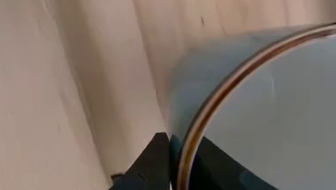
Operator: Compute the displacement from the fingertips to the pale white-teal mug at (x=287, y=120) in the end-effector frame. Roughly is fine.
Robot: Right by 0.05 m / up by 0.00 m / forward by 0.02 m.
